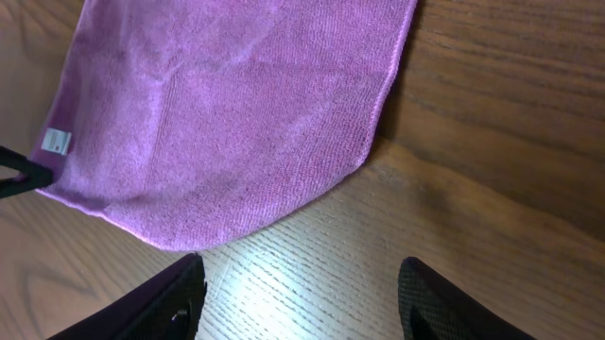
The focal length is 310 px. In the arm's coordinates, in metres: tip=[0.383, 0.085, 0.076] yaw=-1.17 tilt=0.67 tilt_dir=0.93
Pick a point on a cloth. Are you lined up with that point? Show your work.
Cloth: at (227, 123)
Spot straight below the gripper: (355, 249)
Error right in the picture ≈ -0.089 m
Error up in the picture ≈ 0.083 m
Picture right, in the arm's axes = (cos(yaw), sin(yaw)) = (cos(-1.17), sin(-1.17)) = (0.390, -0.921)
Picture up, in the arm's axes = (-sin(yaw), cos(yaw)) = (0.921, 0.390)
Move = error right × picture right + error up × picture up = -0.089 × (0.390, -0.921) + 0.083 × (0.921, 0.390) = (0.042, 0.114) m
Target = tip + move = (0.383, 0.085) + (0.042, 0.114) = (0.425, 0.199) m
Length of the move = √(0.042² + 0.114²) = 0.121 m
Lined up (within 0.02 m)? 0.121 ≥ 0.02, so no
